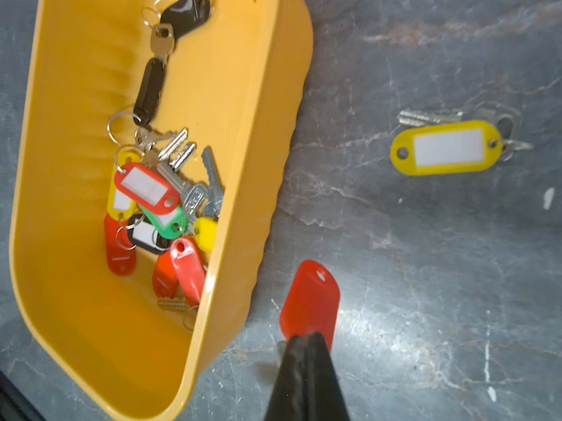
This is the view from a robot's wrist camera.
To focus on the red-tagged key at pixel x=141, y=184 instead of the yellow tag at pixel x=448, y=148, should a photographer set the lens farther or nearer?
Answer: farther
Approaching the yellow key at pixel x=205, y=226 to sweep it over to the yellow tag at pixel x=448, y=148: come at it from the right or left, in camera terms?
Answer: left
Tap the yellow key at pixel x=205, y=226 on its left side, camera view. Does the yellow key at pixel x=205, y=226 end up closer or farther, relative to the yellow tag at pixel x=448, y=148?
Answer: closer
